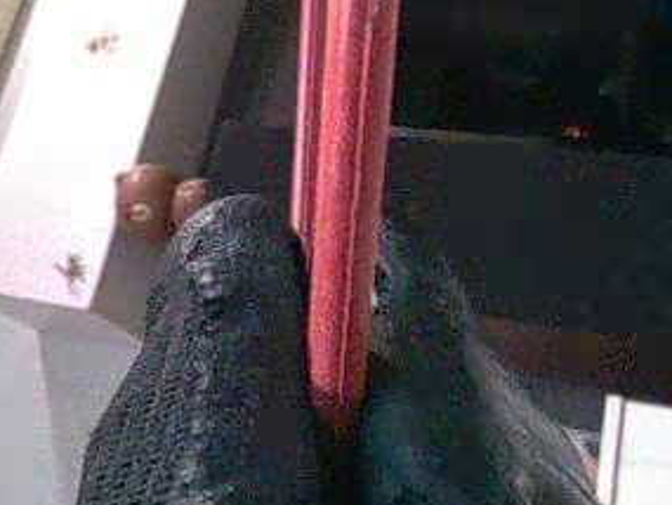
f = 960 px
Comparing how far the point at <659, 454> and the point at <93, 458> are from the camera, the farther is the point at <659, 454>.
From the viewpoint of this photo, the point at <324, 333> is 6.7 cm away.
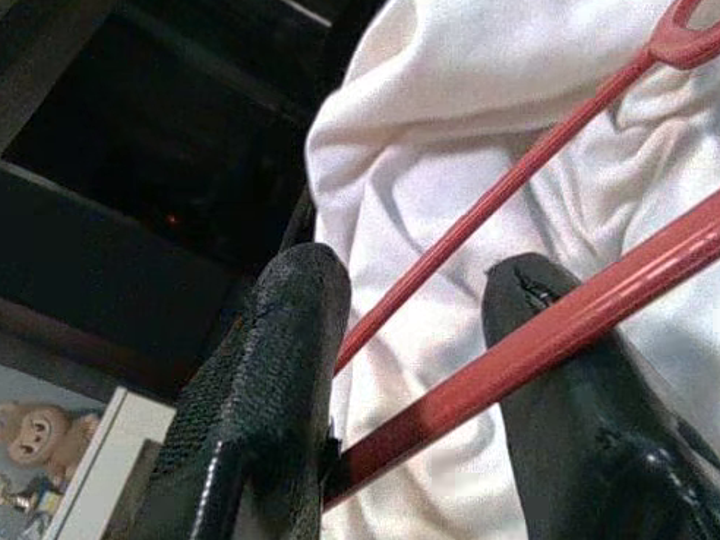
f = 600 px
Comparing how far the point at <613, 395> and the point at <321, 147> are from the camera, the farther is the point at <321, 147>.
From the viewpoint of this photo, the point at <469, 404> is 7.1 cm away.
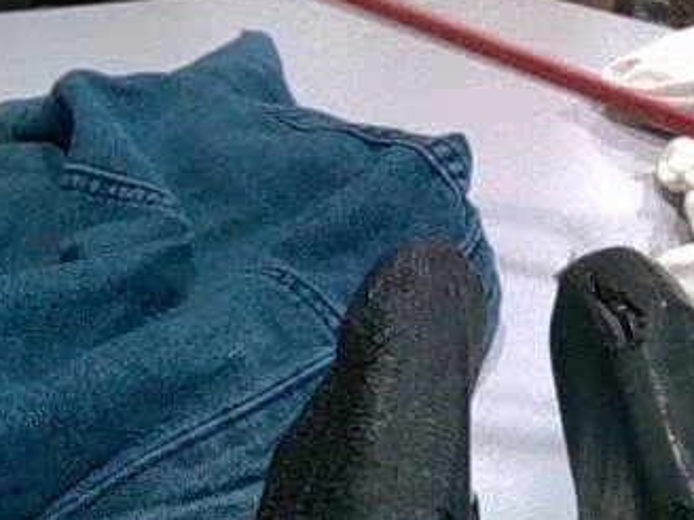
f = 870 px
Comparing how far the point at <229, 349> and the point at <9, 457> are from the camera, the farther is the point at <229, 349>.
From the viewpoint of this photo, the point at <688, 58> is 48.4 cm away.
